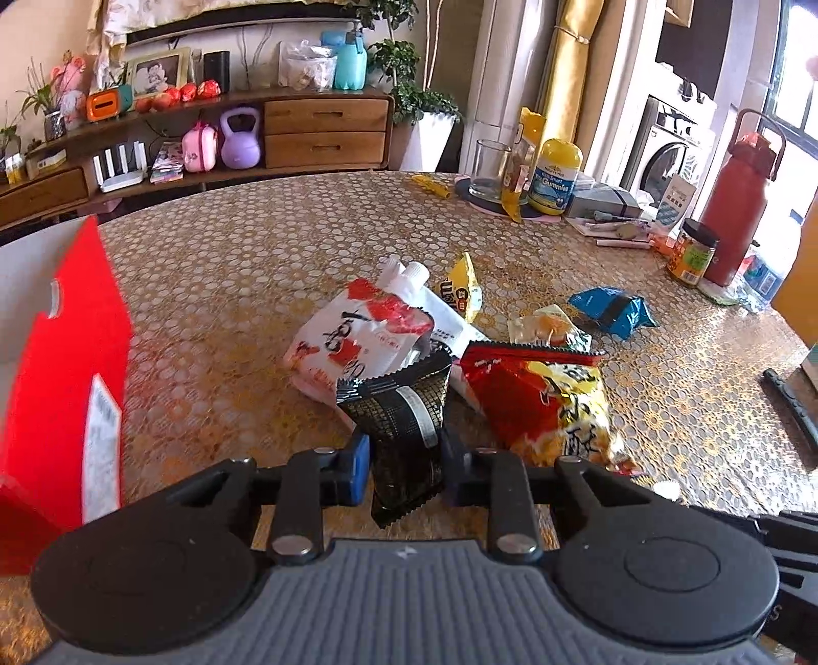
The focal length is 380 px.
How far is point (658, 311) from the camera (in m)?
0.378
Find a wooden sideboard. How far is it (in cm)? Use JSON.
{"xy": [336, 130], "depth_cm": 136.6}
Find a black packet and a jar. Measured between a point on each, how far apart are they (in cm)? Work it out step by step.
Black packet: at (399, 407), depth ≈ 14.3 cm
Jar: at (697, 243), depth ≈ 39.9 cm
Offset across the image ≈ 43.2 cm
Depth offset = 39.9 − 14.3 = 25.6 cm
Straight-line distance = √(offset across the image² + depth offset²) = √(43.2² + 25.6²) = 50.2 cm
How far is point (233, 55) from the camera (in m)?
1.249
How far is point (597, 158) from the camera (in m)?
1.401
